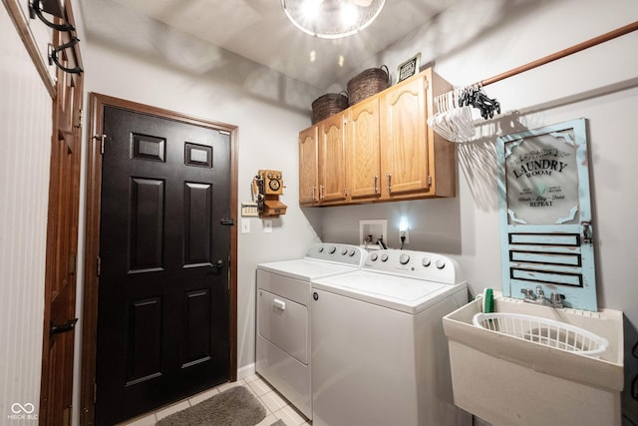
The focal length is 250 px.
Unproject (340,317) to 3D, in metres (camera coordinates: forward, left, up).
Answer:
(1.44, -0.12, -0.60)

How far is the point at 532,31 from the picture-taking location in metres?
1.44

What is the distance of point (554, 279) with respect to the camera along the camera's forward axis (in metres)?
1.31

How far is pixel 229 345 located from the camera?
210cm

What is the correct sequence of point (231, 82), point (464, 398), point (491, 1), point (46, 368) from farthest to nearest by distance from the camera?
point (231, 82) → point (491, 1) → point (464, 398) → point (46, 368)

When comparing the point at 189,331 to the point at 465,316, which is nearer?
the point at 465,316

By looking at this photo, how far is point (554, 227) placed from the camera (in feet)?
4.34

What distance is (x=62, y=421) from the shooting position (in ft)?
4.07

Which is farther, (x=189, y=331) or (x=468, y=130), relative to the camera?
(x=189, y=331)

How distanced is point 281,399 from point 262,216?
56.8 inches

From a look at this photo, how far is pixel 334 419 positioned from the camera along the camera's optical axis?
145cm

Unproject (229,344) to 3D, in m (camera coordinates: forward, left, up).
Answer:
(2.10, 0.74, -1.09)

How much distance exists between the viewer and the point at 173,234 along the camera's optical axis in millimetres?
1874

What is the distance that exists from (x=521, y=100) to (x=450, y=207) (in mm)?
726

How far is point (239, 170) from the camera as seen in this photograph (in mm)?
2215

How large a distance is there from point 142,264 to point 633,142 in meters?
2.80

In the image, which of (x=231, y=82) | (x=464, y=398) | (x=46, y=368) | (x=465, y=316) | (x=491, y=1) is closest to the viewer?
(x=46, y=368)

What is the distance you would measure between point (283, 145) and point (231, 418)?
2220 millimetres

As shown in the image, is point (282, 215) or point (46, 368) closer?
point (46, 368)

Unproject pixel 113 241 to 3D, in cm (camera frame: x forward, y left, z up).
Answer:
(166, 135, -19)

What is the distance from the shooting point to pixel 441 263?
161 centimetres

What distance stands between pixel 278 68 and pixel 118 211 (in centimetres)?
187

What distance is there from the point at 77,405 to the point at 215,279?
3.34ft
